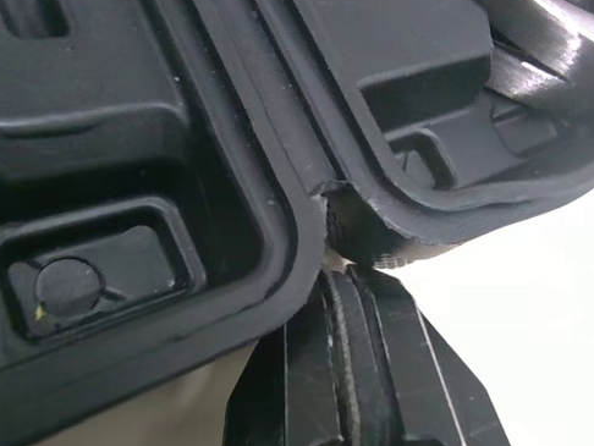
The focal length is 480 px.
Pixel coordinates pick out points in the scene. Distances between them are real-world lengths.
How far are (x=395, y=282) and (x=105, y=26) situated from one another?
0.06m

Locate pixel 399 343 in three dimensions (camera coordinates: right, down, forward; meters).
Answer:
(0.014, 0.017, 0.066)

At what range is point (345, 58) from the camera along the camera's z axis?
0.266 feet

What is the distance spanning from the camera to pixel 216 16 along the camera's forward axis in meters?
0.07

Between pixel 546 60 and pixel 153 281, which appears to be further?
pixel 546 60

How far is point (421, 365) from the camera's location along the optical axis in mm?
63

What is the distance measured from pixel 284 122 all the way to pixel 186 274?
2.7 cm

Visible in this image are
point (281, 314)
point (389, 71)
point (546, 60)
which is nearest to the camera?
point (281, 314)

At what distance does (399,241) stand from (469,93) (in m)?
0.04

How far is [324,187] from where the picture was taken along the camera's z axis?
0.07 meters

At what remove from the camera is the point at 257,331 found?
5.9 cm

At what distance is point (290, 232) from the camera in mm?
65

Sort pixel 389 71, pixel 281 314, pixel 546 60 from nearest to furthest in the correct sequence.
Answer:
pixel 281 314, pixel 389 71, pixel 546 60

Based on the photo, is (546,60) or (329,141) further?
(546,60)

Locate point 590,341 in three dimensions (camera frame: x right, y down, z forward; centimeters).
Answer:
(7.5, 3.0, 12.0)

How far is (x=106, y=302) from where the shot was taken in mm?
71

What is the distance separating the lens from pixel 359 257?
8.1 centimetres

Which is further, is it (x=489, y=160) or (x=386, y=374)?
(x=489, y=160)

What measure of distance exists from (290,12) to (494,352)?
86 mm

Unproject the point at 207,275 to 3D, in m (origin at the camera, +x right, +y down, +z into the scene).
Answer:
(-0.014, 0.008, 0.072)

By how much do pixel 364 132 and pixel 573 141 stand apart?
2.69 inches

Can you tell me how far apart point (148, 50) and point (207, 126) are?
16 millimetres

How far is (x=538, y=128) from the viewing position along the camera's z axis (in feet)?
0.37
